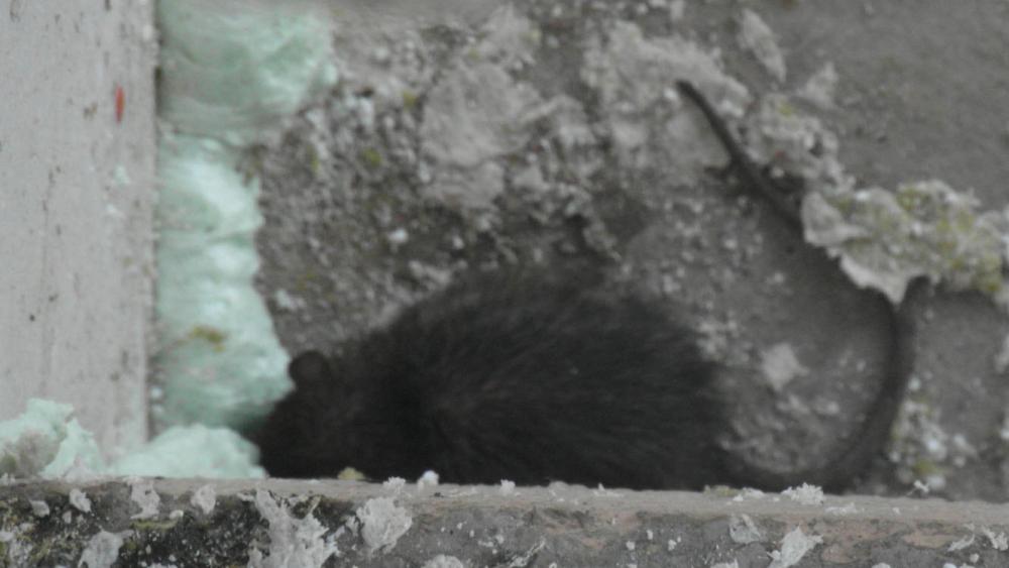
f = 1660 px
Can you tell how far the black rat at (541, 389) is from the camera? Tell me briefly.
The black rat at (541, 389) appears at a camera distance of 0.529 m.
